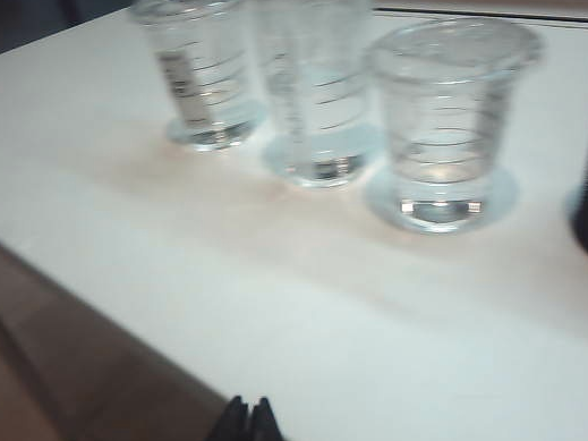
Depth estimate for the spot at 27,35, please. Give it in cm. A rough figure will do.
Around 281 centimetres
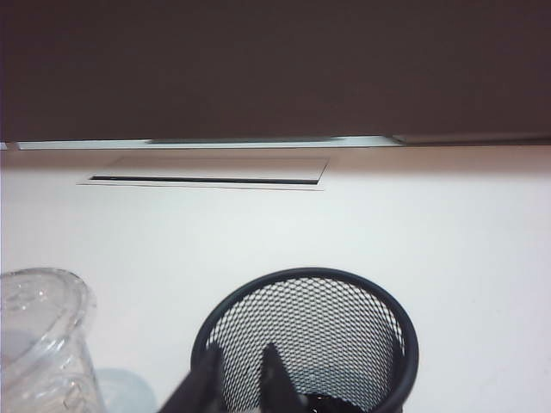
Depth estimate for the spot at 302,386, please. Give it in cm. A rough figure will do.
Around 22 centimetres
